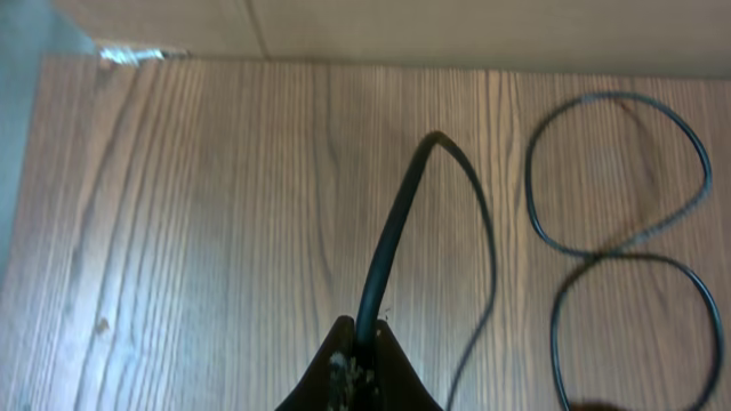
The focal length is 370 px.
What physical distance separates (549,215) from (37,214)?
436 millimetres

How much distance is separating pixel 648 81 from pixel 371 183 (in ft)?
0.927

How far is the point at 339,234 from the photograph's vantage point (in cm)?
31.3

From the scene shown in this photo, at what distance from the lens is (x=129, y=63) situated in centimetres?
33.0

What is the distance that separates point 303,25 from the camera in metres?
0.301

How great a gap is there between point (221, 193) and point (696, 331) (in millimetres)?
421

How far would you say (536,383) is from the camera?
0.987 feet

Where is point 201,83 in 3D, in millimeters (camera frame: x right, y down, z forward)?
(-147, -109, 329)

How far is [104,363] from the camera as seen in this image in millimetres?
289

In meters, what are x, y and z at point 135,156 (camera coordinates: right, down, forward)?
(-0.199, -0.042, 0.317)

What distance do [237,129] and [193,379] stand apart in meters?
0.208

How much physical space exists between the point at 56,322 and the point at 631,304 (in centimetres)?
47.5

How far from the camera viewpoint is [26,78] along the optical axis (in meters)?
0.324

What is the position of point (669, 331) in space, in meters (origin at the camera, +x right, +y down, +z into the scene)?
(0.258, 0.107, 0.312)

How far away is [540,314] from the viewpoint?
30.9 centimetres

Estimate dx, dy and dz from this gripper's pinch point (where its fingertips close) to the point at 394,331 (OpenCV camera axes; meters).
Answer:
(0.024, 0.069, 0.207)

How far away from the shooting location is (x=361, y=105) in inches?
13.07

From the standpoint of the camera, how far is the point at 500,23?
29.5 centimetres

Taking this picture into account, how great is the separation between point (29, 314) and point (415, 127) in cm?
35.2

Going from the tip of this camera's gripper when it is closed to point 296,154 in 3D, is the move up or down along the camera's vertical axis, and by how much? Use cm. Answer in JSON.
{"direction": "up", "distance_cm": 7.8}

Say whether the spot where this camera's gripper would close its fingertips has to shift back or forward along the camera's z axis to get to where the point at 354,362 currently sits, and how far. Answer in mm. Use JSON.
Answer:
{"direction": "back", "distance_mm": 19}

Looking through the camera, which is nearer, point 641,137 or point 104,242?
point 104,242

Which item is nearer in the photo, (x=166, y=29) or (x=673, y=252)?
(x=166, y=29)

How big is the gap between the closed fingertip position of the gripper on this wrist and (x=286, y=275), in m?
0.222

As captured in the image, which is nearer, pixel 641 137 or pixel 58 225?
pixel 58 225
